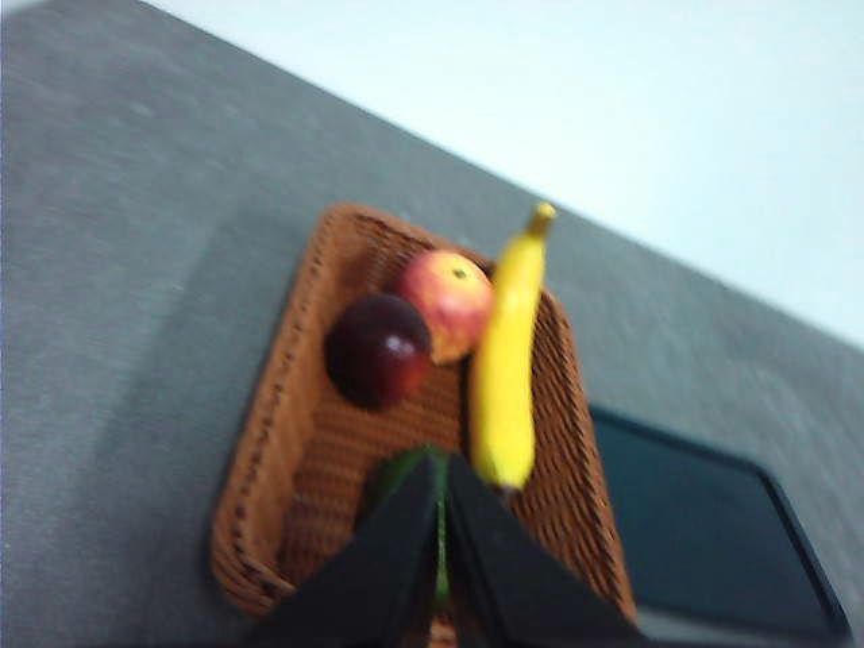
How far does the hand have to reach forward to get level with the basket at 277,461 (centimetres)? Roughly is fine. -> 14
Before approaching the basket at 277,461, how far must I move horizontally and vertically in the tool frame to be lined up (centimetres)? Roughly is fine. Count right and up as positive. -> (-8, -9)
